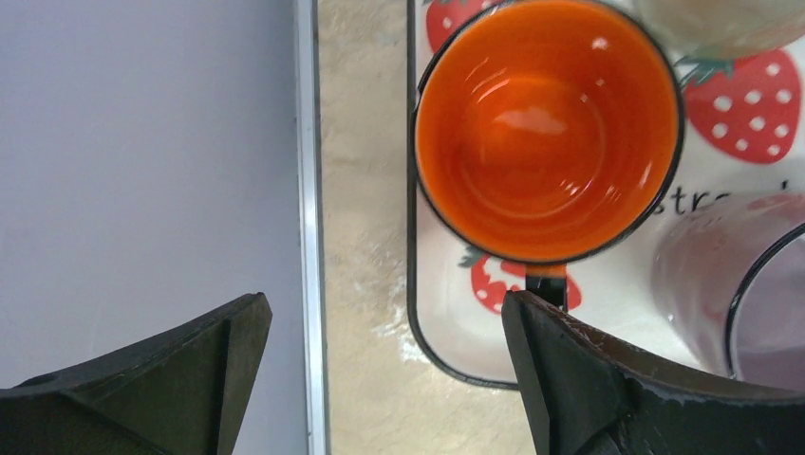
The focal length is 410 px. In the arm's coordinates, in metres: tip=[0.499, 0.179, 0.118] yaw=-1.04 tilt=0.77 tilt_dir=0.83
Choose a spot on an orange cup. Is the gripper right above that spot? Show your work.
Orange cup: pixel (548, 128)
Going straight down, the gripper lands at: (438, 260)
Gap right in the picture: about 0.057 m
Gap up in the picture: about 0.071 m
Picture right, in the arm's axes = (cos(yaw), sin(yaw)) = (cos(-1.04), sin(-1.04)) = (0.506, -0.862)
Picture up, in the arm's axes = (-sin(yaw), cos(yaw)) = (0.862, 0.506)
Move = gap right * picture right + gap up * picture up = 0.057 * (0.506, -0.862) + 0.071 * (0.862, 0.506) = (0.090, -0.013) m
New position = tip + move = (0.499, 0.179) + (0.090, -0.013) = (0.589, 0.166) m
Distance to move = sqrt(0.090^2 + (-0.013)^2) = 0.091 m
Lined up (within 0.02 m)? 0.091 >= 0.02, so no
